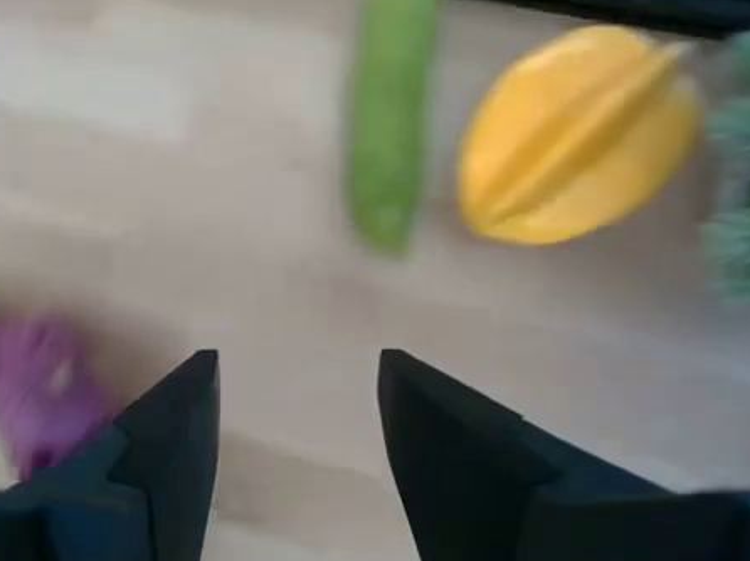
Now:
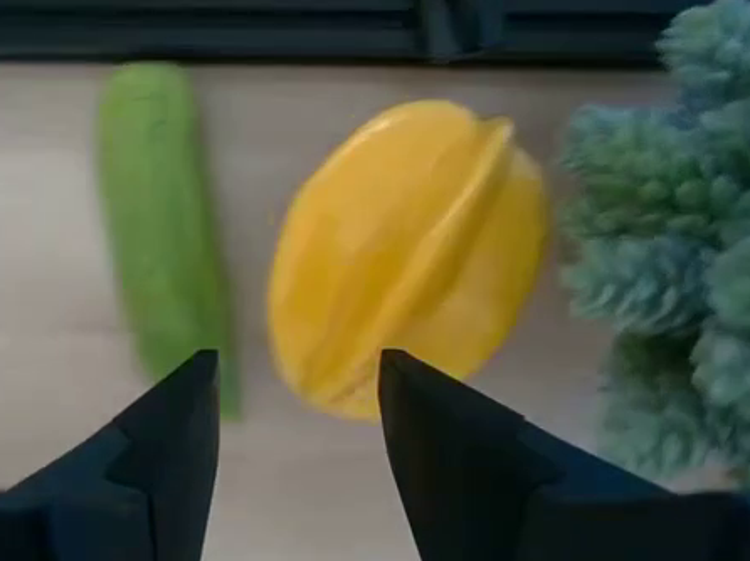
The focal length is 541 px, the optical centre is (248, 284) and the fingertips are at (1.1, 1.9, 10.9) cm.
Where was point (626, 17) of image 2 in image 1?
out of view
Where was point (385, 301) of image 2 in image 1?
[549, 154]
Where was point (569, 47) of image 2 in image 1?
out of view
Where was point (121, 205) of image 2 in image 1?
[361, 82]
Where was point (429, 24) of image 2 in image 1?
out of view
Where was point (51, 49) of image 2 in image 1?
out of view
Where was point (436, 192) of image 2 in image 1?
[603, 87]
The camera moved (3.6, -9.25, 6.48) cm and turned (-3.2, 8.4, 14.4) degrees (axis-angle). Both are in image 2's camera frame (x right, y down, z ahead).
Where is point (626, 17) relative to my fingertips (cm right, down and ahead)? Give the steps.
Match in image 1: out of view, so can't triangulate
Depth ≈ 18.3 cm
Right of the camera ≈ 13.0 cm
Down from the camera ≈ -9.2 cm
Offset = (right, down, depth) - fingertips = (13.0, -9.2, 18.3) - (1.1, 1.9, 10.9) = (11.9, -11.1, 7.4) cm
If I closed now, would that point be between the fingertips? no
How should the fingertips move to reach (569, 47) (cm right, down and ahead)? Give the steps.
Match in image 1: out of view, so can't triangulate
Depth ≈ 18.4 cm
Right of the camera ≈ 11.1 cm
Down from the camera ≈ -8.2 cm
Offset = (right, down, depth) - fingertips = (11.1, -8.2, 18.4) - (1.1, 1.9, 10.9) = (10.0, -10.1, 7.5) cm
If I closed now, would that point be between the fingertips? no
